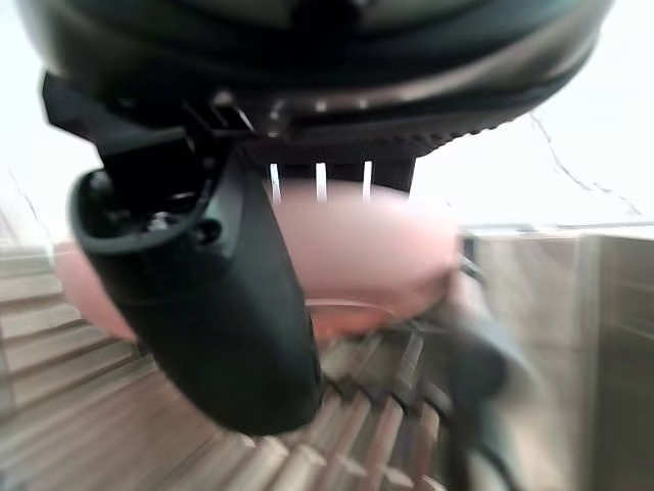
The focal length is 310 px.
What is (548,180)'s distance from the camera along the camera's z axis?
0.326m

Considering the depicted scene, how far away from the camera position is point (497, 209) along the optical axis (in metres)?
0.347

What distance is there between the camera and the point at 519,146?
33.2cm

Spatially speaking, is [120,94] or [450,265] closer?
[120,94]

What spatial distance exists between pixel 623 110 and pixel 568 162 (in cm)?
6.5

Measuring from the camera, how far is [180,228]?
47 mm

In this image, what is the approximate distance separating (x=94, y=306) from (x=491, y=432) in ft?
0.453

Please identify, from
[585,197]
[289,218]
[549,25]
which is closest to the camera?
[549,25]

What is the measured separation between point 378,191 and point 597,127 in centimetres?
34.5

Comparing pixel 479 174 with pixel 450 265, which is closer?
pixel 450 265

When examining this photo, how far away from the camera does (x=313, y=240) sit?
0.308ft

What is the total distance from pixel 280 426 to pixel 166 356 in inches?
1.42

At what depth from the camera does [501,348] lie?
0.330 ft

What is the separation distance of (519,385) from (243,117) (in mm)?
115

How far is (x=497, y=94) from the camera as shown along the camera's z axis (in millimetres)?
50

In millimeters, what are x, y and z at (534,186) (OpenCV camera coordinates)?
(217, -71, 330)

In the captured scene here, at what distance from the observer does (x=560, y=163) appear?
1.049ft

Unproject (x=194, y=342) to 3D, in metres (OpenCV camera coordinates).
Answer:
(-0.026, 0.017, 0.060)

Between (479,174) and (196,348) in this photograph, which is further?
(479,174)

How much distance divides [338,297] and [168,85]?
0.245ft

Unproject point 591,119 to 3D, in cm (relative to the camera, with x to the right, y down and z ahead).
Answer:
(25.9, -13.4, 30.6)

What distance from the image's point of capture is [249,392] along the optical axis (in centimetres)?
7.1

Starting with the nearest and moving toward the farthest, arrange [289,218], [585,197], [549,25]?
[549,25], [289,218], [585,197]
